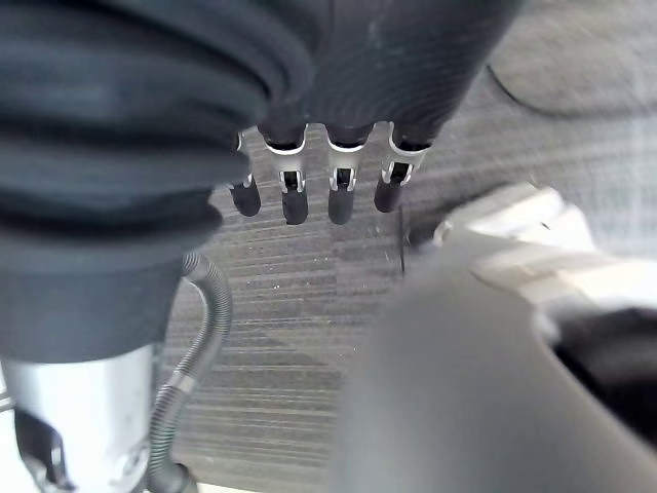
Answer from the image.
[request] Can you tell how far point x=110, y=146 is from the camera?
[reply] ~4.5 cm
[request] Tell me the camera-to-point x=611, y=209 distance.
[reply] ~50.4 cm
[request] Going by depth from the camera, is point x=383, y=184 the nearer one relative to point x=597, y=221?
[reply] yes
